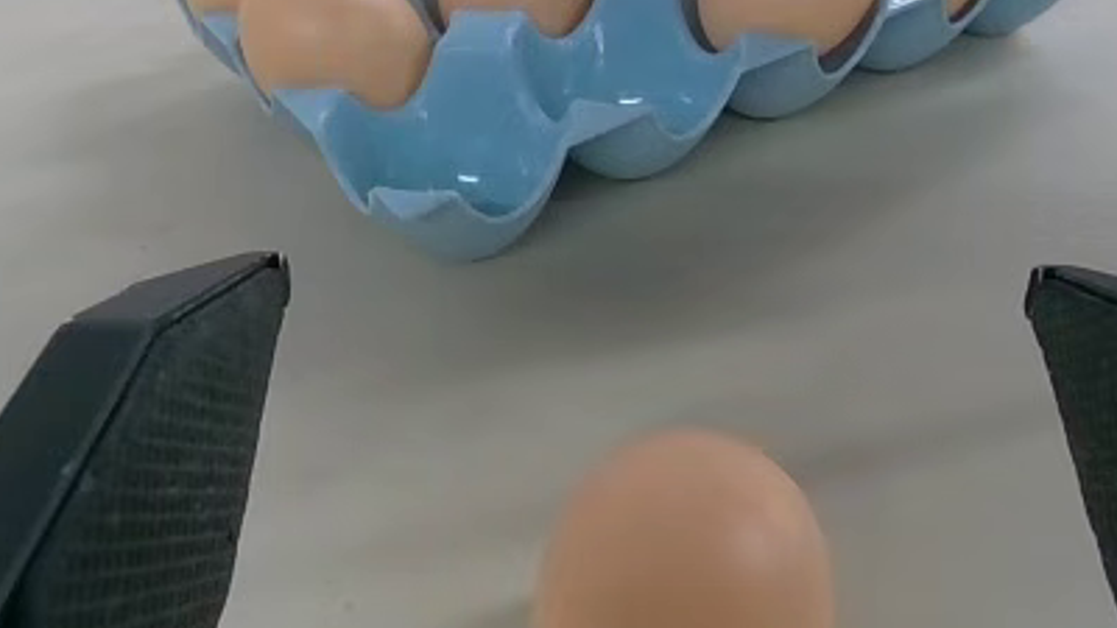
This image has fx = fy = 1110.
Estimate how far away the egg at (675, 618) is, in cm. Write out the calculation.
Physical size ≈ 3.8 cm
Endpoints: (534, 618), (833, 618)
Apparent size = 833 − 534 = 299 px
Depth = focal length × physical size ÷ apparent size = 1110 × 3.8 ÷ 299 = 14.1 cm
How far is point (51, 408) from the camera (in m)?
0.07
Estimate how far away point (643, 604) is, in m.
0.13
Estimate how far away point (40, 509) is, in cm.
6.1
